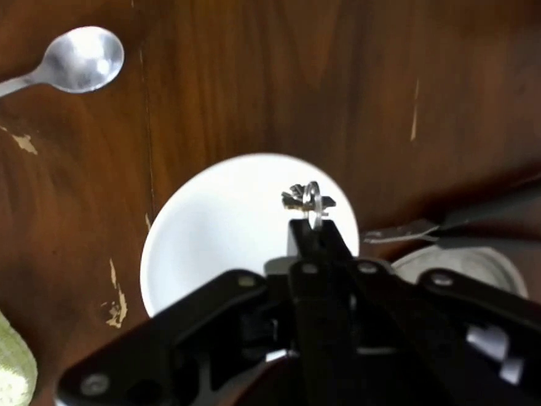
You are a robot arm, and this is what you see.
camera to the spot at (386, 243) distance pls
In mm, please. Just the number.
338
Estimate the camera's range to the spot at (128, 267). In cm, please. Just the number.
28.0
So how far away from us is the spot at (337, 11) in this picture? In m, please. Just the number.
0.276
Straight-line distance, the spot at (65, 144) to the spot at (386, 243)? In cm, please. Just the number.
22.9
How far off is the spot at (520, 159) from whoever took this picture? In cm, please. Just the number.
35.9
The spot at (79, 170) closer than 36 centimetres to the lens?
Yes
